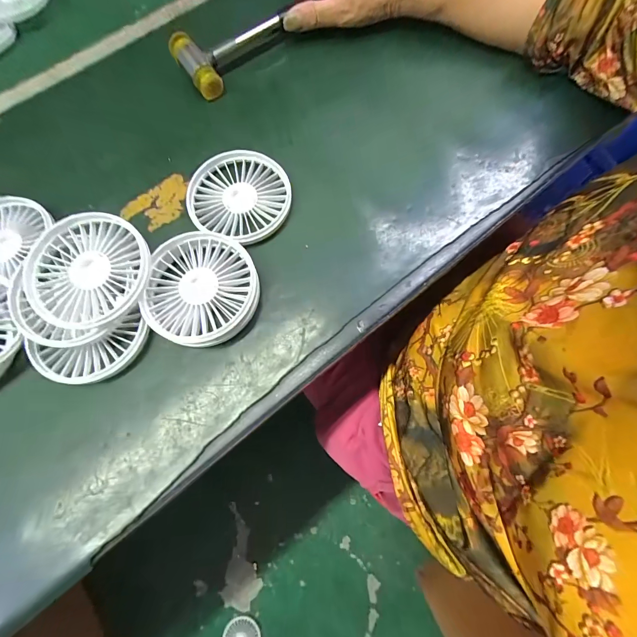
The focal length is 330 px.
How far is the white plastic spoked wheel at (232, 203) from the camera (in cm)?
29.3
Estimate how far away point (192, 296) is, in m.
0.250
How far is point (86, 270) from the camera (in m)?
0.240
